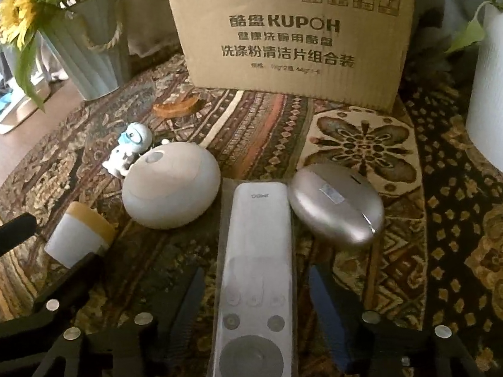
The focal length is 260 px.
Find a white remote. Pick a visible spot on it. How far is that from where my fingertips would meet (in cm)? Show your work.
Where the fingertips would meet: pixel (258, 272), depth ≈ 12.9 cm
White remote: pixel (251, 303), depth ≈ 11.6 cm
Forward = object depth - fingertip depth = 11.6 - 12.9 = -1.3 cm
Right of the fingertips ≈ -0.3 cm
Down from the fingertips ≈ 1.2 cm
Distance = √(forward² + right² + down²) = √((-1.3)² + (-0.3)² + 1.2²) = 1.8 cm
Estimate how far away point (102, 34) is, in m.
0.241
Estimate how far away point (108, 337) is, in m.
0.064
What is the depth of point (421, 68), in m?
0.257
